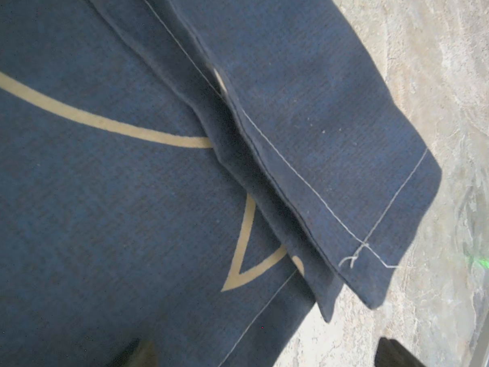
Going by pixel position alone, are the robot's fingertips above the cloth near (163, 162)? No.
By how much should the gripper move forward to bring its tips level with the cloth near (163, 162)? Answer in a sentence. The gripper's remaining advance to be level with the cloth near (163, 162) is 3.3cm.
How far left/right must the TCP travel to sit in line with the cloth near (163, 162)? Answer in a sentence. The side-to-side move that centers the gripper on the cloth near (163, 162) is 4.1cm left.
